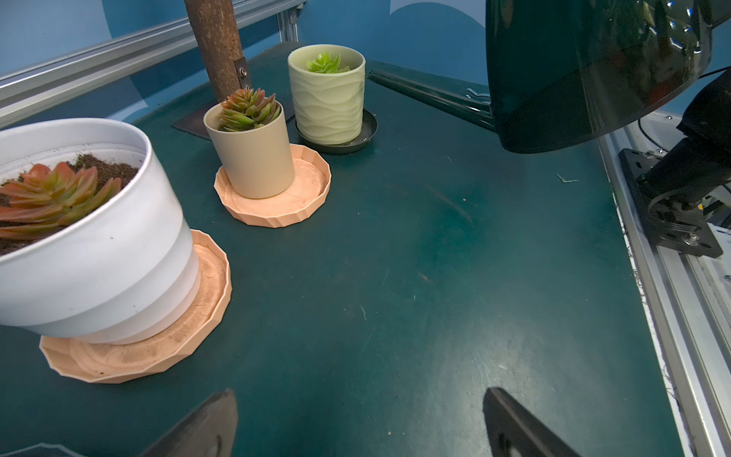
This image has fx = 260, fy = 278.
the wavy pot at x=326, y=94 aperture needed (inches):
3.9
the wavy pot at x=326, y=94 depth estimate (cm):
33.1
